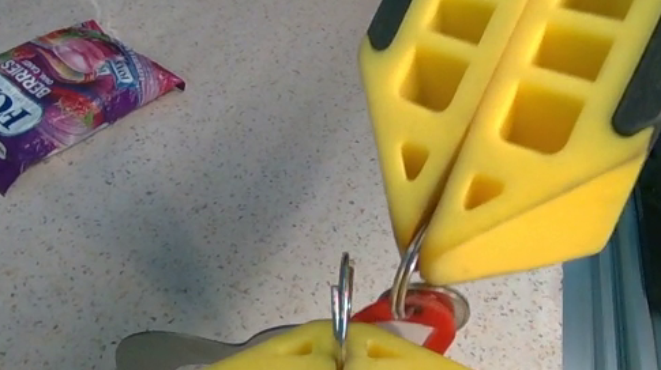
If the hand sits mid-frame, which side of it, right or left, has more room to spare because of the purple snack packet near (8, 112)?
right

In image pixel coordinates, with x growing rightward, does the small red key tag near (429, 309) have a larger x value than the purple snack packet near (8, 112)?
yes

If the small red key tag near (429, 309) were perfectly sharp in this shot, would any blur on the purple snack packet near (8, 112) come from it being in front of the focus or behind the focus?
behind the focus

